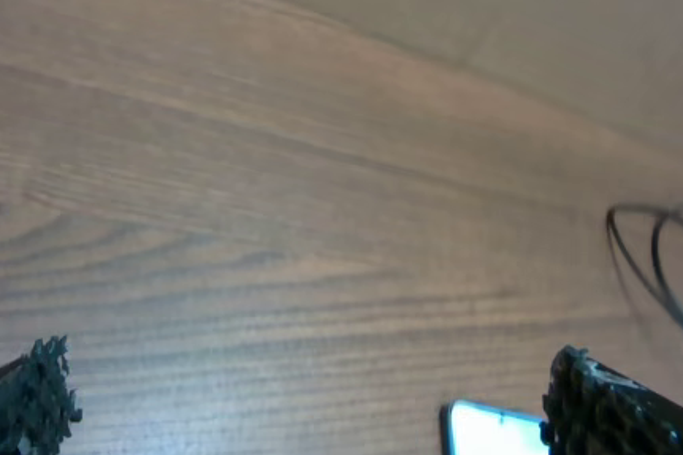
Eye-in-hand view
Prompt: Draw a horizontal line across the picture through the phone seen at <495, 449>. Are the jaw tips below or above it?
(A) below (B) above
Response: B

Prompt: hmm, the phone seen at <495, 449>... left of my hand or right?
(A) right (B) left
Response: A

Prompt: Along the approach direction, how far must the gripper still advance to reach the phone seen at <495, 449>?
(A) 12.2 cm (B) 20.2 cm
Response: A

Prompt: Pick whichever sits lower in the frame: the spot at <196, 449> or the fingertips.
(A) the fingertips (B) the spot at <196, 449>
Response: B

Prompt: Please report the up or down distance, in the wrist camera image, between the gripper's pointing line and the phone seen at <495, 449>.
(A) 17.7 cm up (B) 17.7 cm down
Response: B

